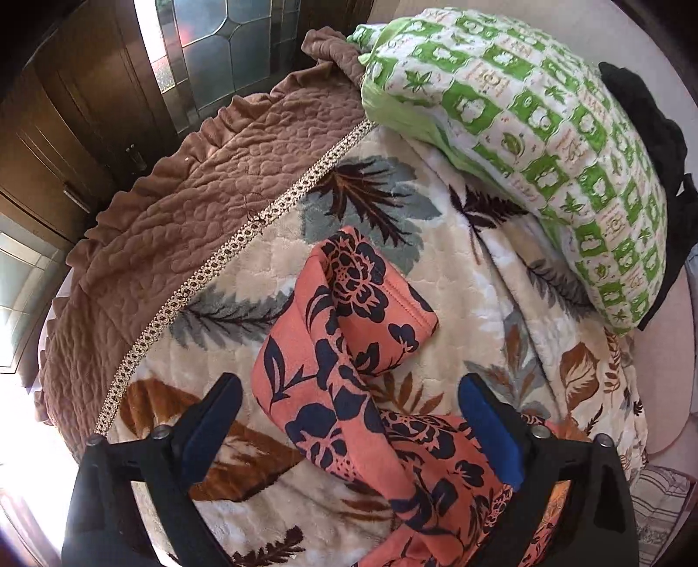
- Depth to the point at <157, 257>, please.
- ~18.4 centimeters
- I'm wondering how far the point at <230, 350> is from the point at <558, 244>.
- ~36.3 centimeters
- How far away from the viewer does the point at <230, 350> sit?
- ~19.0 centimeters
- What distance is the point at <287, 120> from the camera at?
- ~23.4 centimeters
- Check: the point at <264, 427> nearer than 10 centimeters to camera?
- Nope
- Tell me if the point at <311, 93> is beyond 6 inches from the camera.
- Yep
